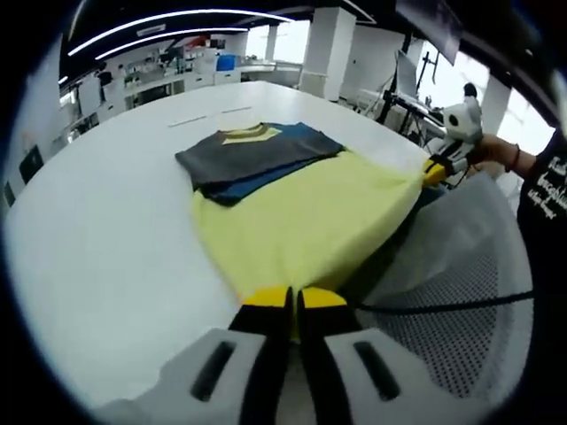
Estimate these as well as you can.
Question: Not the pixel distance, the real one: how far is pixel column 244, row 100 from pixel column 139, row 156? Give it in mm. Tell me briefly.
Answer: Looks like 494 mm.

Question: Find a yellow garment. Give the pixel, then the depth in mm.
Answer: column 301, row 221, 207 mm

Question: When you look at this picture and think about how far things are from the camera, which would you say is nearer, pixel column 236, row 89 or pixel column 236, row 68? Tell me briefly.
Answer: Looks like pixel column 236, row 89.

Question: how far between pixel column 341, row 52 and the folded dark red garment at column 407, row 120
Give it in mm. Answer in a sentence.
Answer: This photo doesn't show any folded dark red garment.

